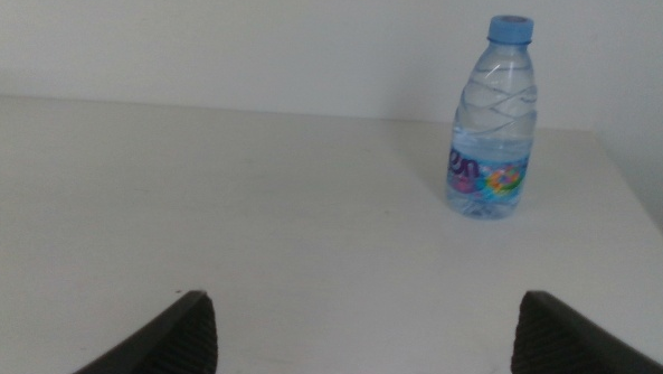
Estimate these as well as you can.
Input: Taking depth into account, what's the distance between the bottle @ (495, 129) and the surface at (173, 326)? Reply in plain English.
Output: About 340 millimetres.
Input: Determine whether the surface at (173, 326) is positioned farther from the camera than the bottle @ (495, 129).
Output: No.
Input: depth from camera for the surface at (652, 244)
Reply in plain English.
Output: It's roughly 406 millimetres from the lens.
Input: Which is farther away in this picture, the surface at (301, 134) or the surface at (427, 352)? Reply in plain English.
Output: The more distant is the surface at (301, 134).
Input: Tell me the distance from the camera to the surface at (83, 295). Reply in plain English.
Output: 358 millimetres, roughly.
